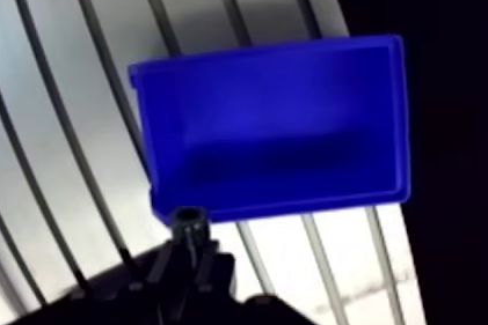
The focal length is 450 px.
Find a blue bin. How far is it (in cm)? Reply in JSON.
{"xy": [275, 123], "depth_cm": 32.2}
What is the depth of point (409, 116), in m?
1.25
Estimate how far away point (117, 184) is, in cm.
33.1
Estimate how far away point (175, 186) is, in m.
0.31
